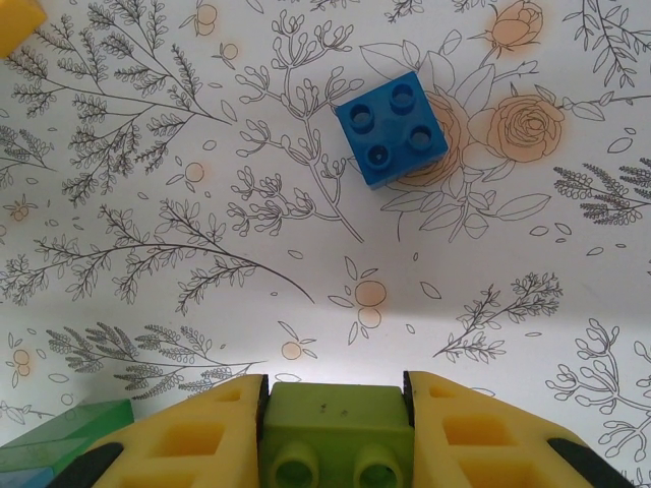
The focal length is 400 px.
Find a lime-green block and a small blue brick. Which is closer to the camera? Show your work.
Lime-green block: at (331, 436), depth ~ 7.6 cm
Small blue brick: at (394, 136), depth ~ 14.3 cm
Depths: 7.6 < 14.3
Answer: lime-green block
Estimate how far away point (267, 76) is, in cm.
17.0
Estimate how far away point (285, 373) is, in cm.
17.3
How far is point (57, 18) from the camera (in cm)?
18.7
